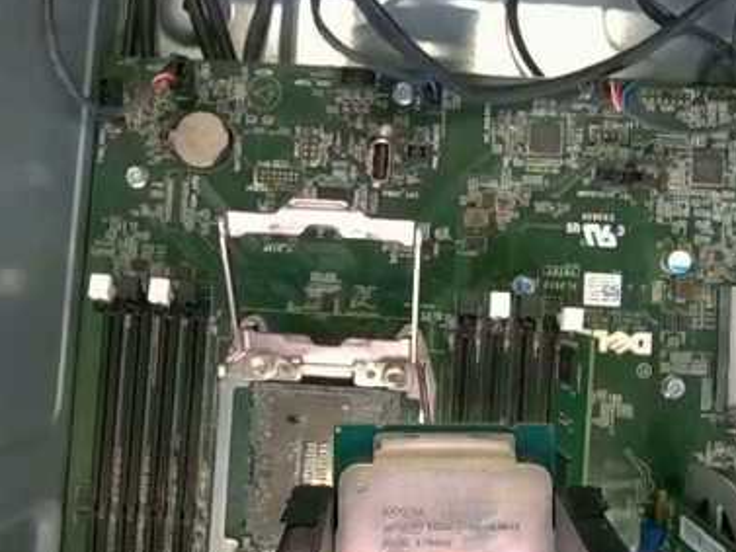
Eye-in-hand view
[request] Say the depth of the cpu cover at pixel <323, 264>.
[reply] 27.7 centimetres
[request] 20 centimetres — is the spot at pixel <327, 355> closer than that to the camera? Write 1 for yes and 0 for no.
[reply] 0
[request] How far does the spot at pixel <686, 420> lie from the point of view of this shot?
[reply] 26.9 centimetres
[request] Find the depth of the spot at pixel <106, 272>.
[reply] 28.2 centimetres
